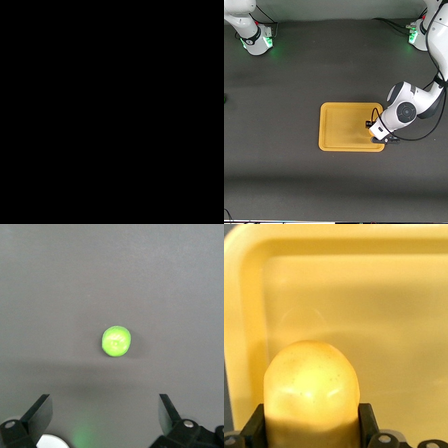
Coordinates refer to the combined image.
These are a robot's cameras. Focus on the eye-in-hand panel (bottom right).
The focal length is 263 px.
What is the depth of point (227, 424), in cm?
21.1
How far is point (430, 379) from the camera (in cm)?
22.5
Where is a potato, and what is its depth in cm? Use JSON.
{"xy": [312, 401], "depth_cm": 12.9}
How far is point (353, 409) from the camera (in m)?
0.139
